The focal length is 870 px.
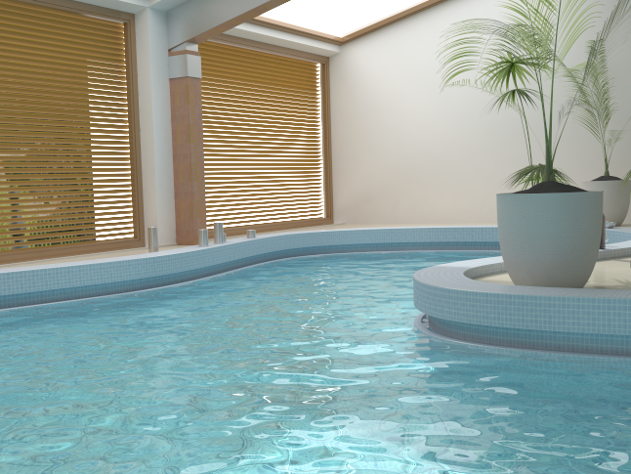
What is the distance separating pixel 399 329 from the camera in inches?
235

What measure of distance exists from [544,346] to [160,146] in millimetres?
7113

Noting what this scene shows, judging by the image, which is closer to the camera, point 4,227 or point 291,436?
point 291,436

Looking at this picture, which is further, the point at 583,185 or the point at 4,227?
the point at 583,185

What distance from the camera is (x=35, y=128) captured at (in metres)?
9.90

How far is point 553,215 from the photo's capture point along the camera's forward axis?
5495 mm

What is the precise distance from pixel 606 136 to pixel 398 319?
839cm

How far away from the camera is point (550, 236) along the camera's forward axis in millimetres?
5512

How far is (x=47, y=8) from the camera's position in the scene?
1005 centimetres

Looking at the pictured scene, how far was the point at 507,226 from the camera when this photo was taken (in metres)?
5.69

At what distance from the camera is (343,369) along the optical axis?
4724 mm

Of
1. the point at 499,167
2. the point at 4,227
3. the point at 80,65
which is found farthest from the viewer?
the point at 499,167

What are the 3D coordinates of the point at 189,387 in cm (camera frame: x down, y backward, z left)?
(77, -437, 64)

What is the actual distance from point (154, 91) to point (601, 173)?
6978 mm

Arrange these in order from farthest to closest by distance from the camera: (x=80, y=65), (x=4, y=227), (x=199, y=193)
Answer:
(x=199, y=193)
(x=80, y=65)
(x=4, y=227)

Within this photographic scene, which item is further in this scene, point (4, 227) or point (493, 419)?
point (4, 227)

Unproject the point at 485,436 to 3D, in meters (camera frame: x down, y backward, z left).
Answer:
(0.79, -3.46, -0.67)

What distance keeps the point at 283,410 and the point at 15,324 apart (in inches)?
137

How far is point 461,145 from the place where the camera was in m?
14.7

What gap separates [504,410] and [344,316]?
2863 millimetres

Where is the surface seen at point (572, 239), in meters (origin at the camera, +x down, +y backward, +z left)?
(0.02, -5.51, -1.59)

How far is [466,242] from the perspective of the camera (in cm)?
1235

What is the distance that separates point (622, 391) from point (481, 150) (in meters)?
10.7
